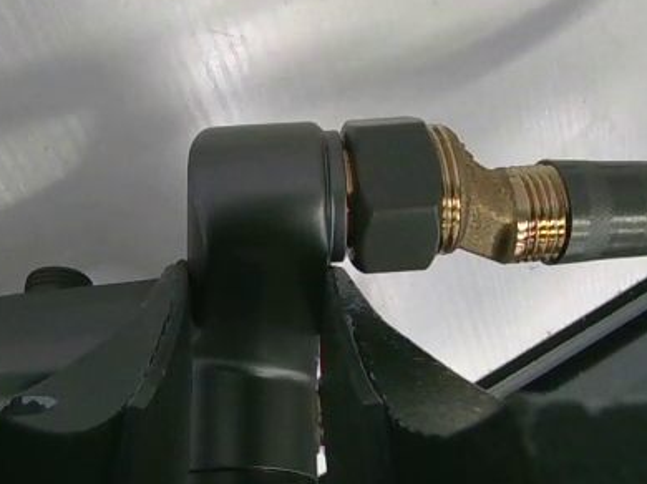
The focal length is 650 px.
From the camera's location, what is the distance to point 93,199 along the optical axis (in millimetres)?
199

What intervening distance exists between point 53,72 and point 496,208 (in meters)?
0.127

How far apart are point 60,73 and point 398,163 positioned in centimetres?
11.0

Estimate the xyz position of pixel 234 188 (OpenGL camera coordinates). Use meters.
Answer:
(-0.017, 0.010, -0.119)

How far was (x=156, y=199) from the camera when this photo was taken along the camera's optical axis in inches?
8.21

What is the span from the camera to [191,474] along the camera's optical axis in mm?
119

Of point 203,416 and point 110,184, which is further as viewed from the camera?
point 110,184

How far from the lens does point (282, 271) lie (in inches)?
4.96

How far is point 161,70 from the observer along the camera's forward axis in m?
0.189

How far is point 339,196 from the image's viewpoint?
0.398 feet

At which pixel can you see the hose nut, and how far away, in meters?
[624, 212], 0.132 meters

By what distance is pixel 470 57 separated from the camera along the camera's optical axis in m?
0.237

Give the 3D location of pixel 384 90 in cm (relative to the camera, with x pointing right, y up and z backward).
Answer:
(2.1, 5.3, -22.7)

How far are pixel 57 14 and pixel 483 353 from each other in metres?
0.251

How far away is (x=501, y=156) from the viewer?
26.8 centimetres

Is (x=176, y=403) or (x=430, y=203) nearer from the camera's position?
(x=176, y=403)

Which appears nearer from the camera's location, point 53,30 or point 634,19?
point 53,30

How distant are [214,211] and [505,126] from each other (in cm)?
17.3
